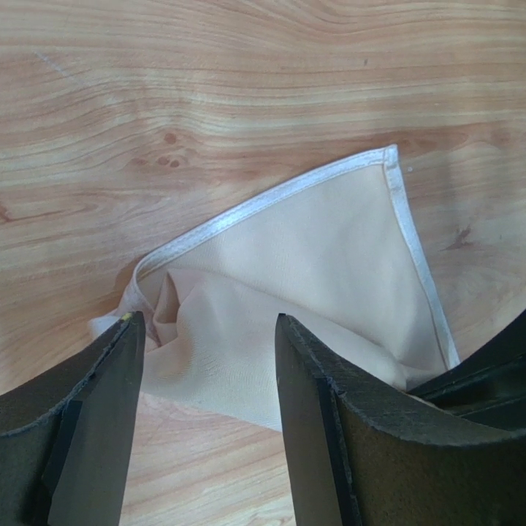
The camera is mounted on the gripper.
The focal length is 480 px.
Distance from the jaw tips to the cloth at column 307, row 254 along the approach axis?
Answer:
3.2 in.
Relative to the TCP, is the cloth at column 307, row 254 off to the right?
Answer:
Yes.
